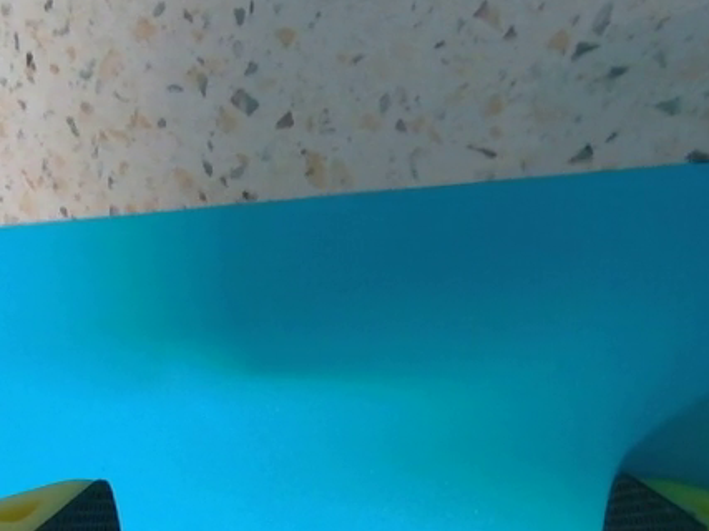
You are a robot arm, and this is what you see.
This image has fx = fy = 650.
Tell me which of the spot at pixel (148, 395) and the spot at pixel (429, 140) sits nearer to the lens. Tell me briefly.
That's the spot at pixel (429, 140).

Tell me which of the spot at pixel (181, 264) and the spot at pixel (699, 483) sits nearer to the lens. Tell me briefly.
That's the spot at pixel (699, 483).

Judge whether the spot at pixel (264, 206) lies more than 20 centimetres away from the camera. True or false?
false

